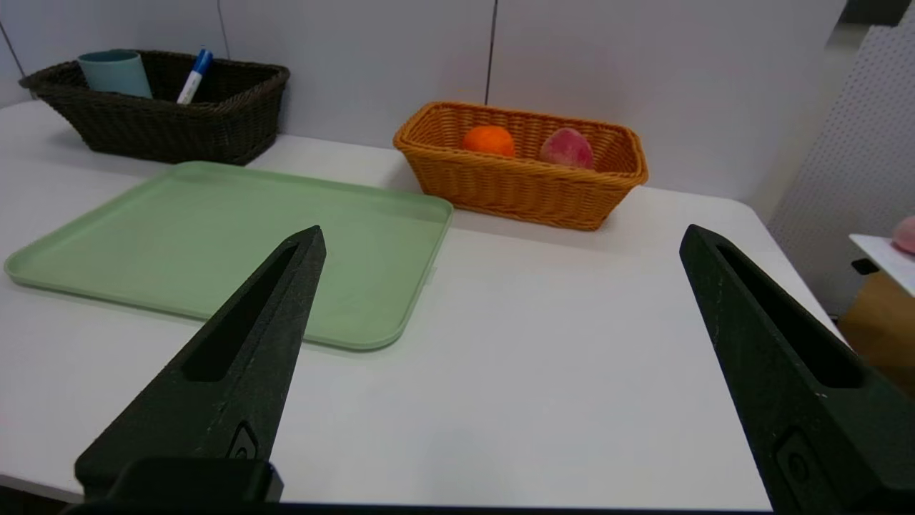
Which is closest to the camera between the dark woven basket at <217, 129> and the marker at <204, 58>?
The dark woven basket.

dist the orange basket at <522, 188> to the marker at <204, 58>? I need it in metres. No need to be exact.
0.52 m.

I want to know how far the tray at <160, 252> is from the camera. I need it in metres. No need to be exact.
0.46 m.

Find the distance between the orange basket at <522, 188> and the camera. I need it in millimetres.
539 mm.

